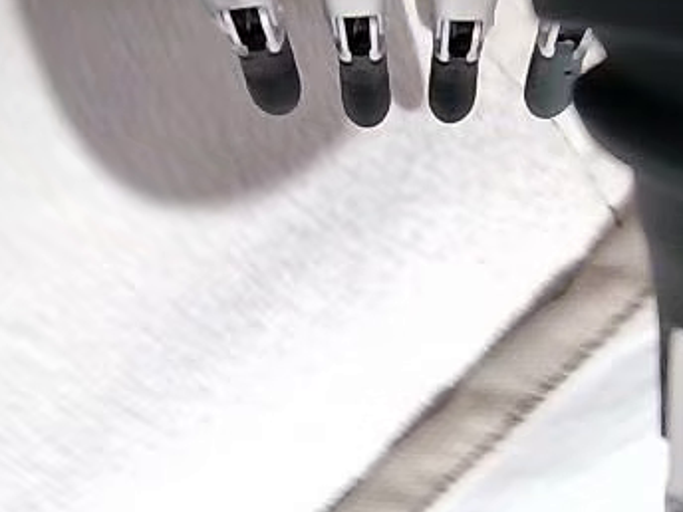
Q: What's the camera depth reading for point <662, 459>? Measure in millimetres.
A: 251
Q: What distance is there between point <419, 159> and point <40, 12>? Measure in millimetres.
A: 168
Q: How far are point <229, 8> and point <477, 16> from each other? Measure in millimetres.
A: 64
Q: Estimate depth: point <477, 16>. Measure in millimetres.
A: 163
